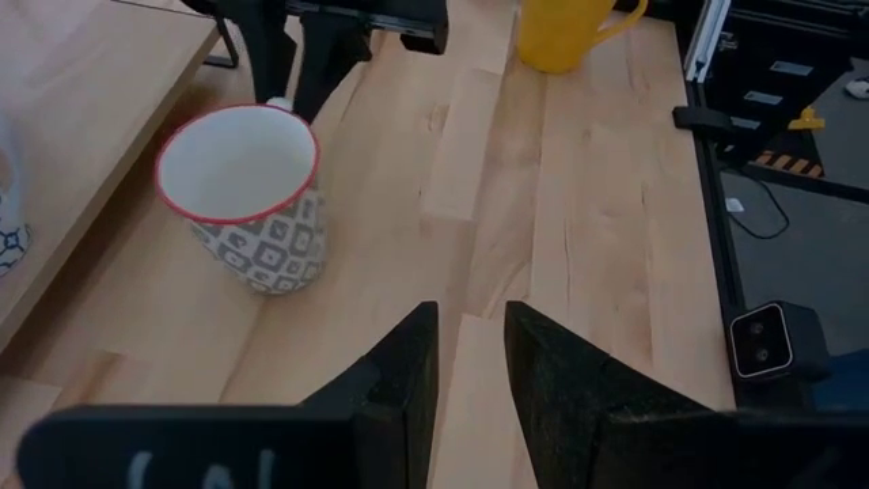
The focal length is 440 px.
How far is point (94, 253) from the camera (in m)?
0.310
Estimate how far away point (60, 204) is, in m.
0.277
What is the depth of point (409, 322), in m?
0.093
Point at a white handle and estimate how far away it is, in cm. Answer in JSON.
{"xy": [10, 194], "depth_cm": 23.6}
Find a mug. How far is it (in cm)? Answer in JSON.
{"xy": [239, 158], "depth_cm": 26.5}
